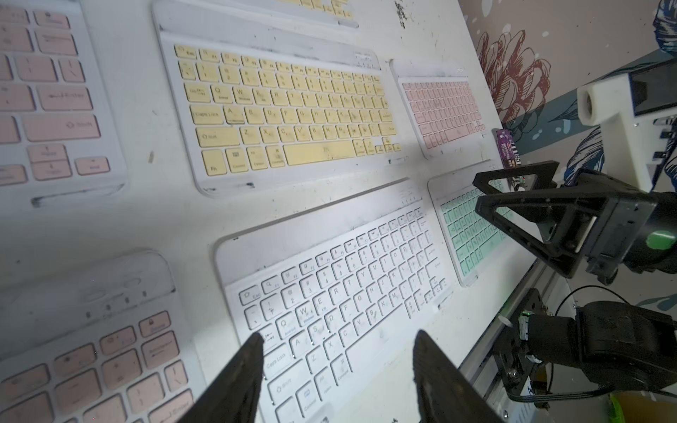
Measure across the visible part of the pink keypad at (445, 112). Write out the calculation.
Real span ≈ 9.9 cm
Endpoints: (434, 82), (455, 139)
Span in the image = √((455 − 434)² + (139 − 82)²) = 61 px
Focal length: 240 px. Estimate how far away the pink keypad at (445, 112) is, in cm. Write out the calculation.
Distance = focal length × real span ÷ span in the image = 240 × 9.9 ÷ 61 = 39.0 cm
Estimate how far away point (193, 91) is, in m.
0.18
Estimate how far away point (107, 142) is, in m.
0.15
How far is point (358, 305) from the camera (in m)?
0.22
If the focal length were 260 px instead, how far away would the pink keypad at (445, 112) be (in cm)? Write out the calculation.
Distance = focal length × real span ÷ span in the image = 260 × 9.9 ÷ 61 = 42.2 cm
